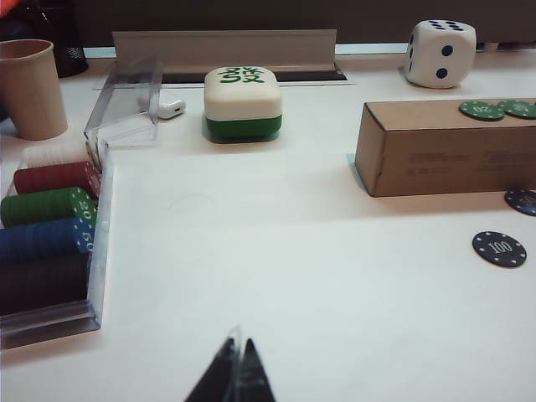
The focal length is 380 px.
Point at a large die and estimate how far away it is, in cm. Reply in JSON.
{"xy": [441, 52], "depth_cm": 55.0}
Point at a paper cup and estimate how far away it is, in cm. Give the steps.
Location: (33, 88)
Opposite edges: (20, 39), (38, 140)
Size in the image = √((38 − 20)² + (140 − 39)²) = 103 px
Physical size ≈ 11.1 cm
Depth = focal length × physical size ÷ size in the image = 380 × 11.1 ÷ 103 = 41.0 cm
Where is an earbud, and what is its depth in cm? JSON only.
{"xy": [172, 108], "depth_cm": 48.0}
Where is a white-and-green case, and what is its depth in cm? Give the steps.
Location: (244, 104)
Opposite edges: (204, 104), (281, 104)
Size in the image = 281 − 204 = 77 px
Physical size ≈ 8.4 cm
Depth = focal length × physical size ÷ size in the image = 380 × 8.4 ÷ 77 = 41.5 cm
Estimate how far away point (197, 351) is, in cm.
23.0
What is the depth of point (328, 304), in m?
0.258
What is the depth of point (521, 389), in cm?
21.2
